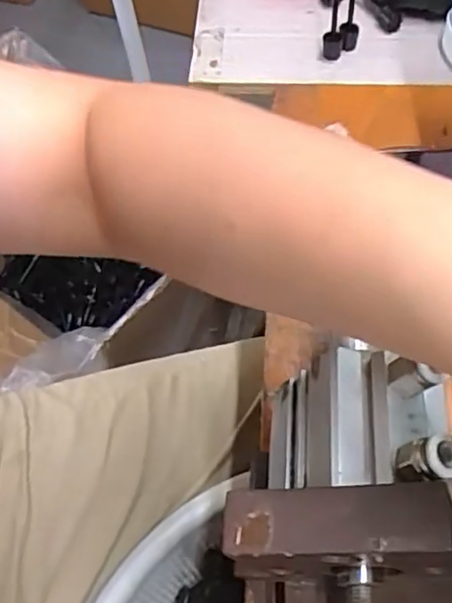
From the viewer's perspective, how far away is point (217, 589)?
0.50m

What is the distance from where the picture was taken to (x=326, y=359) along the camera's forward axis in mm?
219

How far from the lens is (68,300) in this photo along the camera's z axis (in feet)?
3.32

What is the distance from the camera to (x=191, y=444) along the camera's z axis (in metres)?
0.44

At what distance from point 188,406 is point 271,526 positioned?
0.28m

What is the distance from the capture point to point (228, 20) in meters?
0.49

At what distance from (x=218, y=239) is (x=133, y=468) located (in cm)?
28.7

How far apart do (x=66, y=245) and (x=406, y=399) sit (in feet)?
0.47

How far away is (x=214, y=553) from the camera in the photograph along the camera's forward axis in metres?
0.49

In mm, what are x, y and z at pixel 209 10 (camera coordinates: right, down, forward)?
(-11, -236, 488)

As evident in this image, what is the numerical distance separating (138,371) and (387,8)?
344mm

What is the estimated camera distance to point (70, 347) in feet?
2.37

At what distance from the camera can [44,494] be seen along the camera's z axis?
42.2 centimetres

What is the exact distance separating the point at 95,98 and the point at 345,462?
15.5 cm

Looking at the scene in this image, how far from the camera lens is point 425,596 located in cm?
22.2

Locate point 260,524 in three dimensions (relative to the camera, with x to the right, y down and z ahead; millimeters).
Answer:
(12, 70, 190)

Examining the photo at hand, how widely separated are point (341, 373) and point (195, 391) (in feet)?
0.89

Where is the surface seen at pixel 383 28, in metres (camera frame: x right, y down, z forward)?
(0.125, -0.213, 0.457)
